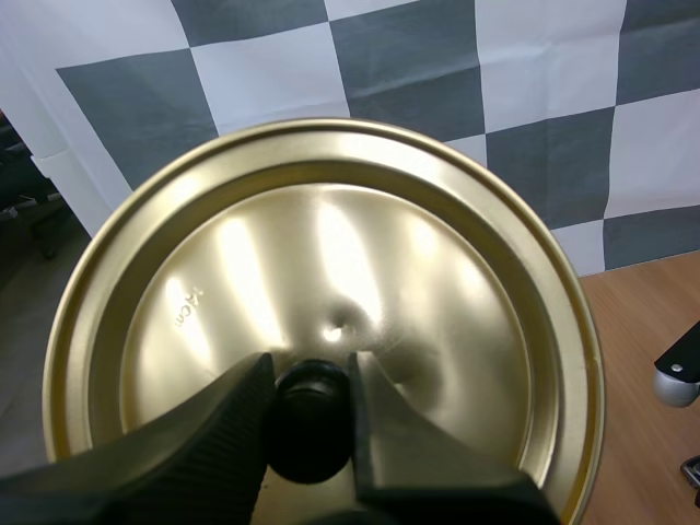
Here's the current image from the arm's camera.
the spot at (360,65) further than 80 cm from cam No
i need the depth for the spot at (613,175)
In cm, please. 54.7 cm
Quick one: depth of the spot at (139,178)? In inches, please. 21.3 in
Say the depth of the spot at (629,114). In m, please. 0.507 m
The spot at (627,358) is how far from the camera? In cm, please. 50.2 cm
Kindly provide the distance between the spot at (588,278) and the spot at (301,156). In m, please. 0.580 m
